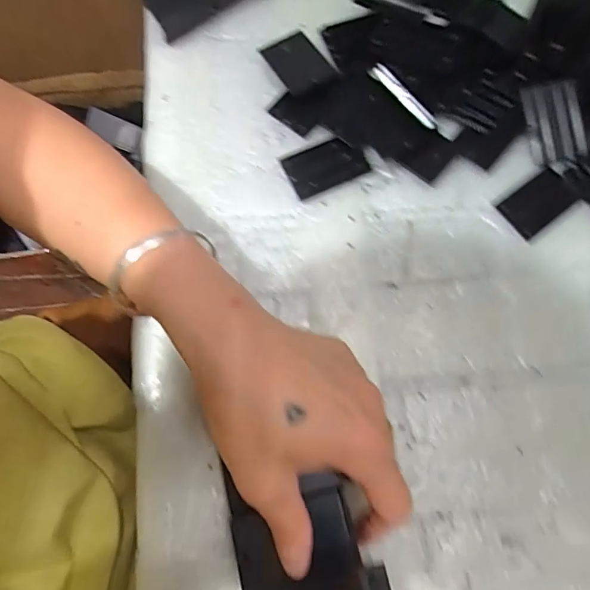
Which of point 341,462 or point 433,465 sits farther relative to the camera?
point 433,465

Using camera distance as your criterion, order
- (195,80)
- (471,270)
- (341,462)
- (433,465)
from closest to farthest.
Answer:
(341,462)
(433,465)
(471,270)
(195,80)

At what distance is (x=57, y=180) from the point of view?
8.64 inches

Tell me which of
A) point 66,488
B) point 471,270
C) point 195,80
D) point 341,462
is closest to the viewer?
point 341,462

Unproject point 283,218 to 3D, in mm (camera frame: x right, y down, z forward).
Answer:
(-8, -51, 299)

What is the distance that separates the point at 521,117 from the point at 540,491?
243mm

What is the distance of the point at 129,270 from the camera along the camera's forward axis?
0.685 feet

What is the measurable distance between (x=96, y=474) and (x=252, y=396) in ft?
0.476

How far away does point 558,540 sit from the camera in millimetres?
253

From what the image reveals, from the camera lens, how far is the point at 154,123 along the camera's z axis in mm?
312

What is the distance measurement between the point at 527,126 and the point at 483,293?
12.5 cm

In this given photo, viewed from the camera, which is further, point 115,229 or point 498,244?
point 498,244

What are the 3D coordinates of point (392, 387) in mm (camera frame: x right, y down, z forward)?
(59, 56, 272)

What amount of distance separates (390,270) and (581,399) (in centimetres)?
13.9

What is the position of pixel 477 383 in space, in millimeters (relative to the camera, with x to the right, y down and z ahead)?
(111, 54, 273)

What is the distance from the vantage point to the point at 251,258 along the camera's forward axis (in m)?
0.288

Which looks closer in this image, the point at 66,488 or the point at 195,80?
the point at 66,488

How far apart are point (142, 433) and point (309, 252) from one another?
5.85 inches

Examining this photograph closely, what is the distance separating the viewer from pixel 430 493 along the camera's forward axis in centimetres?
25.6

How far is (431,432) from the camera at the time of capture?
26.4cm

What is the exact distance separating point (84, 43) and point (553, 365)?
100.4 cm

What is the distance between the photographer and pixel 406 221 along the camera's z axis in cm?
30.2

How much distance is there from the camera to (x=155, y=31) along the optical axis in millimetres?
315
